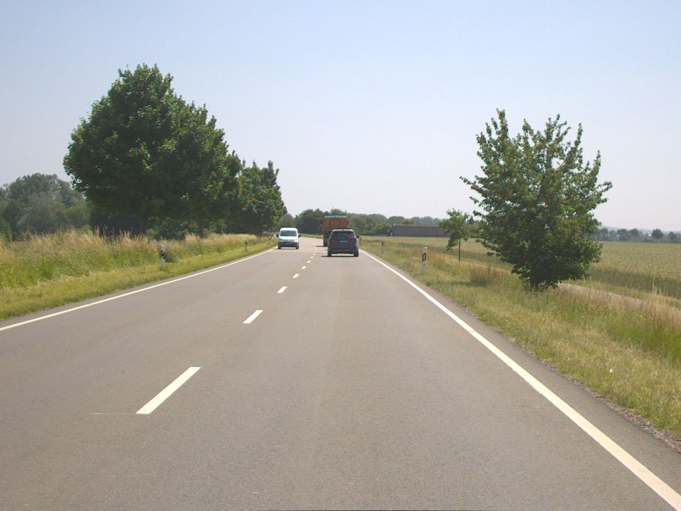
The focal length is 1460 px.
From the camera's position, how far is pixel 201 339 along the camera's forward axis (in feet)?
68.1

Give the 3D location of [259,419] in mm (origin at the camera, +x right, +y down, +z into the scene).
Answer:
(-660, 1335, 11951)

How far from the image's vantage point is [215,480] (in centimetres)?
906

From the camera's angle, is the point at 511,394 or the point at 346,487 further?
the point at 511,394

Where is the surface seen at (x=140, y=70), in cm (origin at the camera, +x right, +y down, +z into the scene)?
(-892, -819, 6506)

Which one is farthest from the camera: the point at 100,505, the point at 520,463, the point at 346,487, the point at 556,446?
the point at 556,446

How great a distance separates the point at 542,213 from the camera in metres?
44.6

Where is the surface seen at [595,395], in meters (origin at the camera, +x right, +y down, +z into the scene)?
(2.42, 1.33, 13.85)

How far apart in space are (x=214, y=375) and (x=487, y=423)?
4.50m

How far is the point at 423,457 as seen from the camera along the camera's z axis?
32.6ft

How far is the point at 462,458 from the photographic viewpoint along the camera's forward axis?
9.87 m

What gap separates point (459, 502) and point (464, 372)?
24.9ft

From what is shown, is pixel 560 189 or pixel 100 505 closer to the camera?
pixel 100 505

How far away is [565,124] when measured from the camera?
151ft

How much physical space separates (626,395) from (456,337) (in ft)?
24.3

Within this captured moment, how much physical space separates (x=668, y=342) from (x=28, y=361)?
8.74m

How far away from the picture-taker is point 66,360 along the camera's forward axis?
17262 millimetres

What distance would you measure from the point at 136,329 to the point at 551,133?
82.9ft

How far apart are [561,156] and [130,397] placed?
33366mm

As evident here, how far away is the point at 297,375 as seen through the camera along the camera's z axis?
51.2 ft

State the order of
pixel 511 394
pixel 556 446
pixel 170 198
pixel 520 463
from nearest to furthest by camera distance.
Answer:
pixel 520 463 → pixel 556 446 → pixel 511 394 → pixel 170 198

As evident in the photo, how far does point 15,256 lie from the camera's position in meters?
34.3

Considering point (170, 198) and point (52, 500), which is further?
point (170, 198)
